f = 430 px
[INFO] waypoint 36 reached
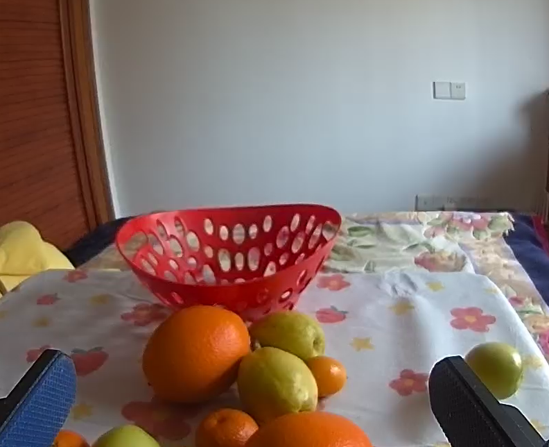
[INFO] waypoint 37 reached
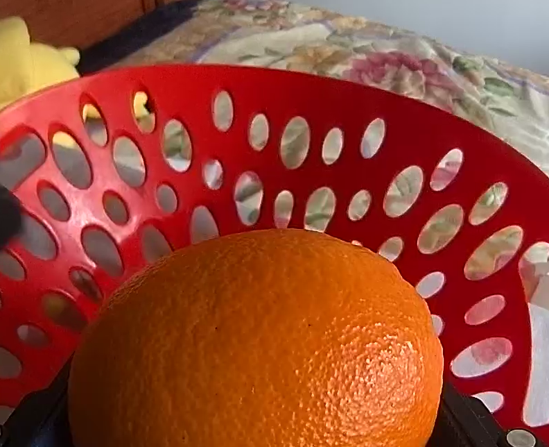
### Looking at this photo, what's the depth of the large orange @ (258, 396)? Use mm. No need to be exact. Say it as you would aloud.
Sixty-four millimetres

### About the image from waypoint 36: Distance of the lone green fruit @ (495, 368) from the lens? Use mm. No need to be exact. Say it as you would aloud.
Two hundred ninety-four millimetres

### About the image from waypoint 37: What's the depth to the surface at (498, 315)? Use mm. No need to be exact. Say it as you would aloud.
One hundred forty millimetres

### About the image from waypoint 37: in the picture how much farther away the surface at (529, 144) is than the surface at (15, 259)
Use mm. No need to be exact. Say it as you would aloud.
Five hundred ninety-two millimetres

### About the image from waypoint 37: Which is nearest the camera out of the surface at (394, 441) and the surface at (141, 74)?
The surface at (394, 441)

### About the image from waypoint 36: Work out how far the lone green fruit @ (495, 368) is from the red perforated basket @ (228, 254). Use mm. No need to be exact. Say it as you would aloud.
Three hundred sixty-five millimetres

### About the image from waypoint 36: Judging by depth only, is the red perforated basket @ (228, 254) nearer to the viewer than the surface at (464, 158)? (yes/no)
Yes

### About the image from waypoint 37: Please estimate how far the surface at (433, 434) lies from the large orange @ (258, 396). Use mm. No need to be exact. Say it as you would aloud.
Fifty-two millimetres

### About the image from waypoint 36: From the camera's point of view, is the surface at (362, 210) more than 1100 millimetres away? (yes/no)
Yes

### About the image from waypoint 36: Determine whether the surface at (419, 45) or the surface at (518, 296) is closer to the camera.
The surface at (518, 296)

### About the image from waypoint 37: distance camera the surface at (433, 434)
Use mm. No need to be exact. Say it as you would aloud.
Eighty-eight millimetres

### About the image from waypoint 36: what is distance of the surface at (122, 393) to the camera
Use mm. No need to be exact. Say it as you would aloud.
Three hundred forty-nine millimetres

